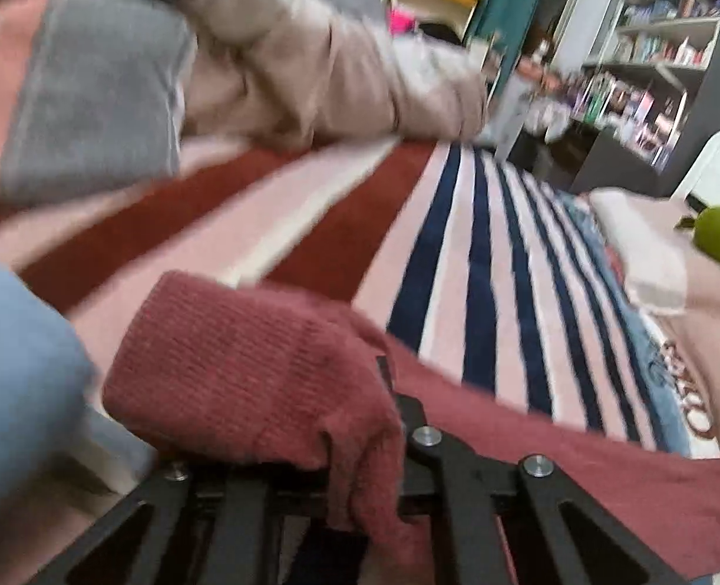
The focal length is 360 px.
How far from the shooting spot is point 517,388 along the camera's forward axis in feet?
0.930

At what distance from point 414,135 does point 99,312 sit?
29.91 inches

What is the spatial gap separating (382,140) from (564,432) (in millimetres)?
639

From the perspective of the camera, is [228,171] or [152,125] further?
[228,171]

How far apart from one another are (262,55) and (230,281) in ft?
1.075

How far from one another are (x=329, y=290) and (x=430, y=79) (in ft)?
2.059

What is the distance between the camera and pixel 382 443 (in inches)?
2.81

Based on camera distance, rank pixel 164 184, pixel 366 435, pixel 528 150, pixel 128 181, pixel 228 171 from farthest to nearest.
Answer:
pixel 528 150 → pixel 228 171 → pixel 164 184 → pixel 128 181 → pixel 366 435

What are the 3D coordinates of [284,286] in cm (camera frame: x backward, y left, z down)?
(-28.1, 6.0, -0.5)

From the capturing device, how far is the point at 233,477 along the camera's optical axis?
6.4cm

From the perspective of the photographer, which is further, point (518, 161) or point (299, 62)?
point (518, 161)

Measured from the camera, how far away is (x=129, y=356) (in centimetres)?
6.7

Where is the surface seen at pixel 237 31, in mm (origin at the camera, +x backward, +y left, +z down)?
(-360, 158, -336)

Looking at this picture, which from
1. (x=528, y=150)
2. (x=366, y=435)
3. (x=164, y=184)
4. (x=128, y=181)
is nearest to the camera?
(x=366, y=435)

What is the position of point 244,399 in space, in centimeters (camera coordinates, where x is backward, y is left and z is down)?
(-6.7, 2.3, 2.1)

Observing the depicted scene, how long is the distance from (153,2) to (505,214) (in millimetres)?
674

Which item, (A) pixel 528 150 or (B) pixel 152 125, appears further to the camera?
(A) pixel 528 150

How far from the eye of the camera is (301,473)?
0.070m

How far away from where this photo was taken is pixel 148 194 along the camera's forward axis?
29.6cm

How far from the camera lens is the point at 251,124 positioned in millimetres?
445

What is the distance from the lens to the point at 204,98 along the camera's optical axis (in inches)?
15.21

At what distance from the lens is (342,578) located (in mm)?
134

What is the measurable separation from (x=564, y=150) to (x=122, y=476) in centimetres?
177.5
